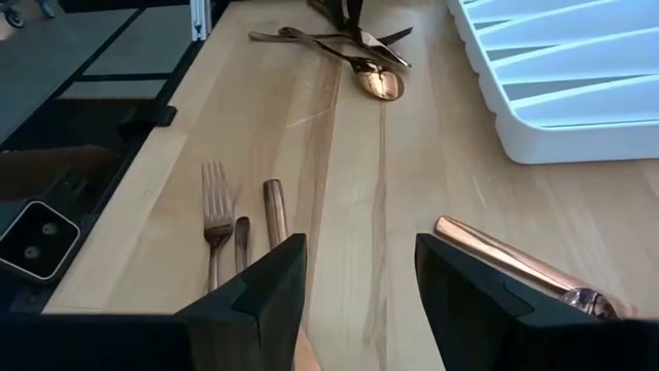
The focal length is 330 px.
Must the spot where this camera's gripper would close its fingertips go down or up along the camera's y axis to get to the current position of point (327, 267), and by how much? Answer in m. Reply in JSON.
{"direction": "down", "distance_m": 0.035}

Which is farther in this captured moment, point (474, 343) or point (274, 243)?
point (274, 243)

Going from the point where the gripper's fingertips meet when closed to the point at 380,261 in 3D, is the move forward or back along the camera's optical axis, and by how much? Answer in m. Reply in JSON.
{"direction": "forward", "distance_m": 0.113}

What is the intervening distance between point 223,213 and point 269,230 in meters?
0.040

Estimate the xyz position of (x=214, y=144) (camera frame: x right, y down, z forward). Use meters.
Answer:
(-0.109, -0.039, 0.308)

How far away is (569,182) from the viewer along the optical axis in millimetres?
244

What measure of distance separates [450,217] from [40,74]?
297.8 centimetres

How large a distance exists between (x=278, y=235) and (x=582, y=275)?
0.644ft

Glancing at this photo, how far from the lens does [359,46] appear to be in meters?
0.382

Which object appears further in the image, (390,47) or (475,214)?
(390,47)

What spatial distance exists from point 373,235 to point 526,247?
0.100m

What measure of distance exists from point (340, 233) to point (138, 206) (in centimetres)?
16.9

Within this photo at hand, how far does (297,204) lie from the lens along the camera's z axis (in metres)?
0.257

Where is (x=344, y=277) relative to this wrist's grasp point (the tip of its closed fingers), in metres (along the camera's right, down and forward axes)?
(-0.003, 0.040, 0.109)

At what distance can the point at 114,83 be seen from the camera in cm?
205.3

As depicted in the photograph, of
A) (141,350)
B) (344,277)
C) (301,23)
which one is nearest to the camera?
(141,350)

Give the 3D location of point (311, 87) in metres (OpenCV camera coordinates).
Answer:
(-0.022, -0.105, 0.349)

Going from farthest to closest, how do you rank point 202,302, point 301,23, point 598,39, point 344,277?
point 301,23 > point 598,39 > point 344,277 > point 202,302

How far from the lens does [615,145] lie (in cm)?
23.5

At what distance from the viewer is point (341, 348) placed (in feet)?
0.628

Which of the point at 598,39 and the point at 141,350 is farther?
the point at 598,39

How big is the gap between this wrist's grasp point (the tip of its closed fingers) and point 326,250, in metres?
0.125

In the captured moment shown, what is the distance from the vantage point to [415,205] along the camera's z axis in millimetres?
246

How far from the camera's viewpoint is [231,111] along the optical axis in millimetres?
337

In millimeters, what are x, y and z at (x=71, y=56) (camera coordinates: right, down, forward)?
(-1866, -940, 2368)

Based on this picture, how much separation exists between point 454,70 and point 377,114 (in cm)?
10.3

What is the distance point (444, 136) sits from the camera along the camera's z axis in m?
0.286
